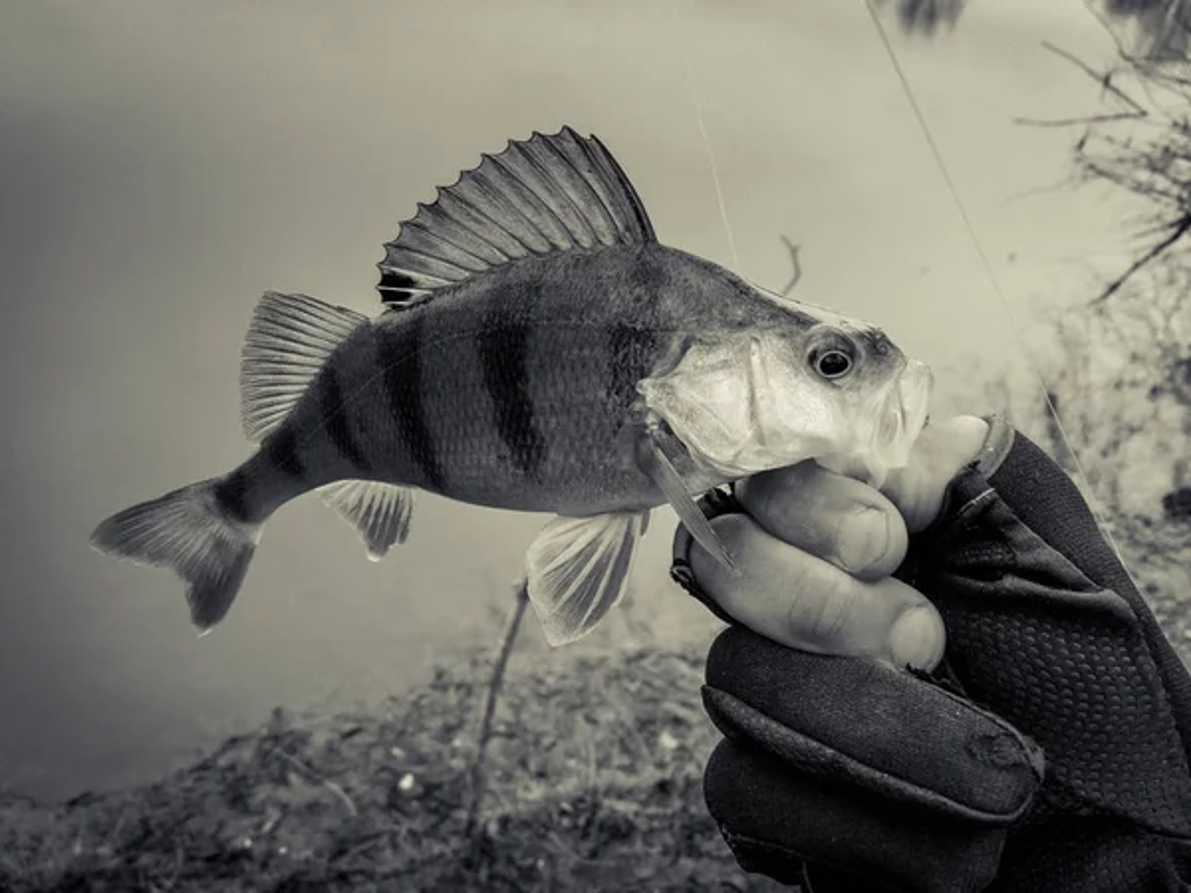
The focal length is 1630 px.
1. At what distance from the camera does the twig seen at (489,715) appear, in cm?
88.5 cm.
